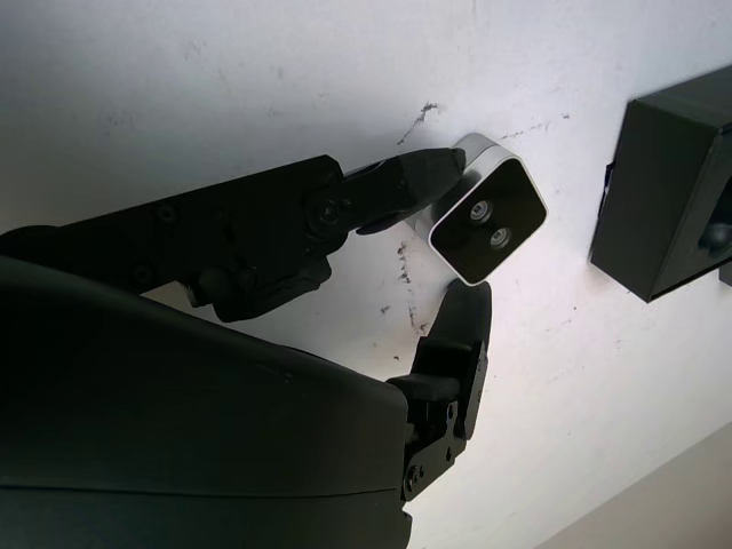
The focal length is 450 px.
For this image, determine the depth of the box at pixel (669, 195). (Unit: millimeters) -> 184
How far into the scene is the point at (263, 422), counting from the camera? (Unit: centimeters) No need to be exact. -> 6
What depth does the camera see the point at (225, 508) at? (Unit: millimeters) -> 60
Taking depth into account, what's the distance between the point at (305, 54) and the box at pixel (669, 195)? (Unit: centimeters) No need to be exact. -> 16
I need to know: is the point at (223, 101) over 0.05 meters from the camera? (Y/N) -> Y.
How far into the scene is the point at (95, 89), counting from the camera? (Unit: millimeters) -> 108
